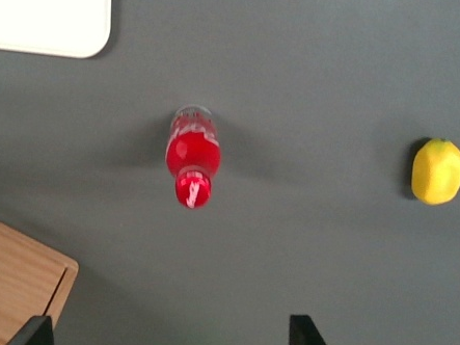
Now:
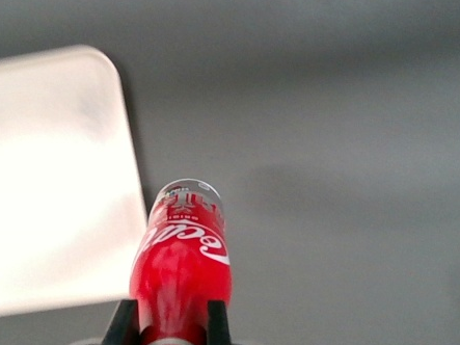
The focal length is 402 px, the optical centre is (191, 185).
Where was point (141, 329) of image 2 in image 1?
moved
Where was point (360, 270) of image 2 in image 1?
[304, 97]
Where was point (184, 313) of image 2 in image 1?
moved
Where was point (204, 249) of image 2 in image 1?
moved
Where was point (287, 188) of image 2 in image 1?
out of view
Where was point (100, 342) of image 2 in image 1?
on the gripper
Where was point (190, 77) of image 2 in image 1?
out of view
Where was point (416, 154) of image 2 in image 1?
out of view
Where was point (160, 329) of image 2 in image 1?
moved
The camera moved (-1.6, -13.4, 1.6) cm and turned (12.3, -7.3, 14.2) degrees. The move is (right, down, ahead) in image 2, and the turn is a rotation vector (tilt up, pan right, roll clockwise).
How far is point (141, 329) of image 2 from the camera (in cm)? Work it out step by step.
Match in image 1: it moved, so can't triangulate
Depth by eye ≈ 15.1 cm
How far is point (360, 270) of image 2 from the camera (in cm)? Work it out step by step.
Match in image 1: (304, 97)
Lens distortion: small
Corrected for the turn = (304, 97) rotated by (-12.3, 7.3, -14.2) degrees = (342, 151)
Shift in y = 151 − 270 = -119 px
Pixels from centre = 151 − 185 = -34 px
Depth = (focal length × move down − pixels from centre × move ahead) / shift = (402 × (-13.4) − (-34) × 1.6) / (-119) = (-5386.8 − (-54.4)) / (-119) = -5332.4 / (-119) = 44.8 cm
